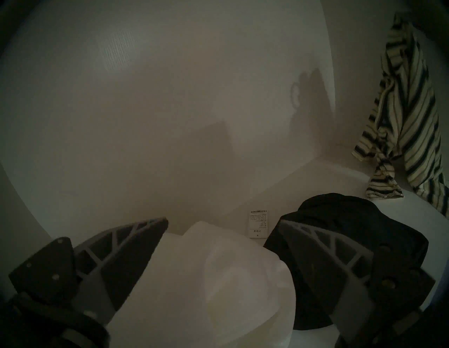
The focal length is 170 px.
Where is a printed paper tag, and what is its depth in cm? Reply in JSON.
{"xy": [258, 224], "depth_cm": 45.6}
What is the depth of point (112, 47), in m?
0.262
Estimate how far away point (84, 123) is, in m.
0.283
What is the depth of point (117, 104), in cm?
30.1
